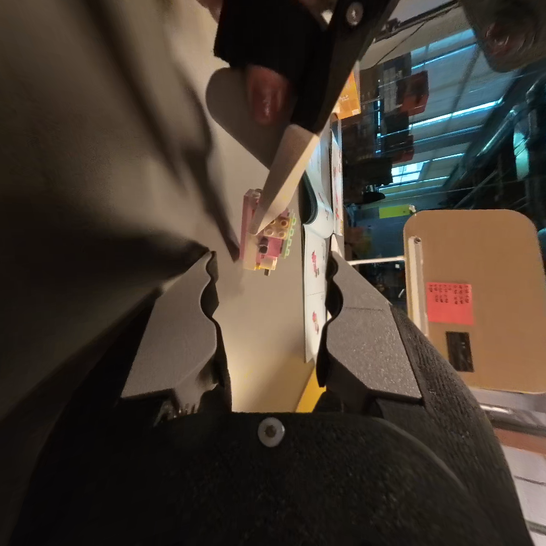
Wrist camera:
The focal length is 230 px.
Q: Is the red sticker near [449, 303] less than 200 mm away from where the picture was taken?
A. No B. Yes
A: A.
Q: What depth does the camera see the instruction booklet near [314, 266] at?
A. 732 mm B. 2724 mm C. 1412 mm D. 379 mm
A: D.
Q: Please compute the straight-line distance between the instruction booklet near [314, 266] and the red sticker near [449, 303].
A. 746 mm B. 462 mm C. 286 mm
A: C.
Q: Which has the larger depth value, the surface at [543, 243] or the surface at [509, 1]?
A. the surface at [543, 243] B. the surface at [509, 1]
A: A.
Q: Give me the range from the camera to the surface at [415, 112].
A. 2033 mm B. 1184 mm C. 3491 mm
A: C.
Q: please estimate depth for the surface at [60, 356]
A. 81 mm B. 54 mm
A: A.
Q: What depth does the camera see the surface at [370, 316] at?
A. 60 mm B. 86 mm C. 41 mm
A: B.
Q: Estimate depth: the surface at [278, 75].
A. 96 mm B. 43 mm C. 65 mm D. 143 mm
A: A.
